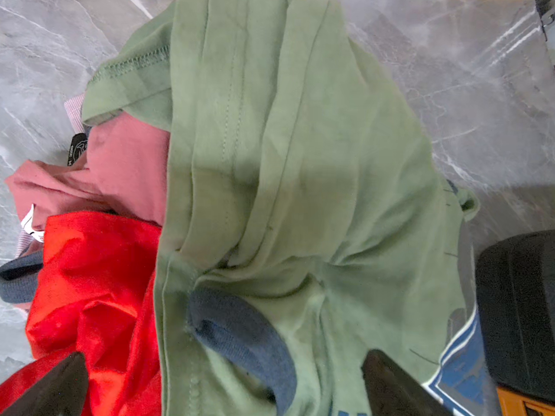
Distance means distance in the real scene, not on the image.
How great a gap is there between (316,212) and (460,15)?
363 mm

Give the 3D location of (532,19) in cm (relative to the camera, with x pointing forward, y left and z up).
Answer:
(39.2, -28.7, 20.5)

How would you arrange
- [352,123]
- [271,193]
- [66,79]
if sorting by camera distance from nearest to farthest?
[271,193]
[352,123]
[66,79]

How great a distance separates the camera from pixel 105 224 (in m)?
0.155

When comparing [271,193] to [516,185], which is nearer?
[271,193]

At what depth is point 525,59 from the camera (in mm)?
374

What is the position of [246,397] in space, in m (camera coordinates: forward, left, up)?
(0.160, 0.018, -0.096)

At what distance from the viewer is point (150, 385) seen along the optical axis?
0.131 meters

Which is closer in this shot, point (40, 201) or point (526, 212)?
point (40, 201)

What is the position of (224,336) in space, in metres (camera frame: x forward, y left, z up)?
(0.158, 0.030, -0.065)

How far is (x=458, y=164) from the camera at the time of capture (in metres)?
0.325

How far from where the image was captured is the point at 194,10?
0.139 meters

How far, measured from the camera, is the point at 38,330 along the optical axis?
0.467 feet

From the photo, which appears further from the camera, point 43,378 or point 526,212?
point 526,212

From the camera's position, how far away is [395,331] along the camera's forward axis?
0.596 feet

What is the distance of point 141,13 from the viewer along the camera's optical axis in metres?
0.297

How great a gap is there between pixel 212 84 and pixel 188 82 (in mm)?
12

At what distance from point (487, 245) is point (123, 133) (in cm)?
32.7

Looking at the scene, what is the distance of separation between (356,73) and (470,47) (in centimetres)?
29.3

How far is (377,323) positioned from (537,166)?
0.271 m

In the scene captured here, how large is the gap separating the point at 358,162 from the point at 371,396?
0.095m

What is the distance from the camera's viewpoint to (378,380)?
90 mm

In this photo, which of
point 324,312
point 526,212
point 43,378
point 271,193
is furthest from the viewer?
point 526,212
